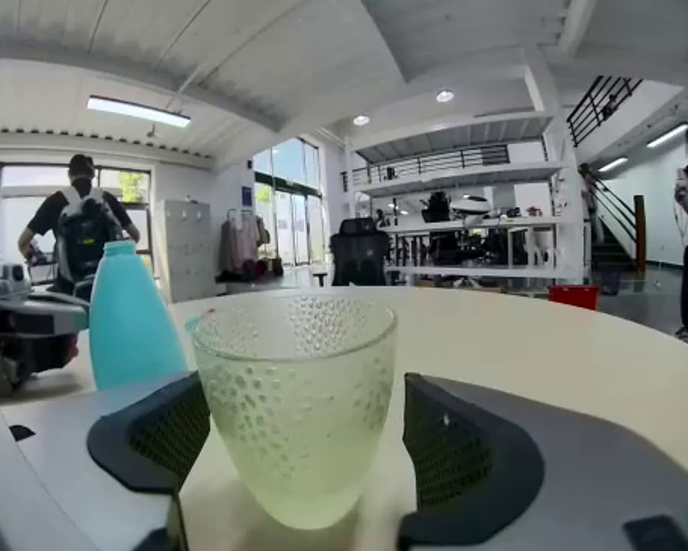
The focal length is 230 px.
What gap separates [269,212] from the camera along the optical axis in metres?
5.570

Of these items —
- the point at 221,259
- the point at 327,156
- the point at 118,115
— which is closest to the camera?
the point at 118,115

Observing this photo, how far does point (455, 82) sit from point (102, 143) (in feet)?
16.684

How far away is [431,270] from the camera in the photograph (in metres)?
2.027

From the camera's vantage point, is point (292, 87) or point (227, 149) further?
point (227, 149)

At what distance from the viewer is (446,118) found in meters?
6.523

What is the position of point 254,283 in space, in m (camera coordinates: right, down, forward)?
(-1.775, 0.180, 4.317)

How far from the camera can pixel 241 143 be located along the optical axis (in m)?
3.497

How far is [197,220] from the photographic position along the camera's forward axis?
11.195 feet

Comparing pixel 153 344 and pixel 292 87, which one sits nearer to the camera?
pixel 153 344

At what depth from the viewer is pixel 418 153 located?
242.0cm

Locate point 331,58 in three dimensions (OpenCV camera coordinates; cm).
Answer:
(-2.1, -235.7, 190.4)

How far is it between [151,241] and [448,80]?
514.9 cm

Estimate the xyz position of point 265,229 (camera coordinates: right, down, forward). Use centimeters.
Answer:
(-183.2, -109.4, 506.3)

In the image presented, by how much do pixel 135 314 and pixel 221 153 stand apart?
4.981m

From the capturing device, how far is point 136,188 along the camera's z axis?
2899 mm

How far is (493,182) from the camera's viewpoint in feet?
6.760

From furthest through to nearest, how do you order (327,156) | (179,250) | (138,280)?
(327,156) > (179,250) > (138,280)

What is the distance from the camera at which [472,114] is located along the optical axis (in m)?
6.272

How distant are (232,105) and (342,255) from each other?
96.31 inches

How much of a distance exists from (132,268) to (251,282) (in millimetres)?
4670

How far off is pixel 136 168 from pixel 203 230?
1.779 meters

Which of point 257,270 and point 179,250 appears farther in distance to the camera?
point 257,270
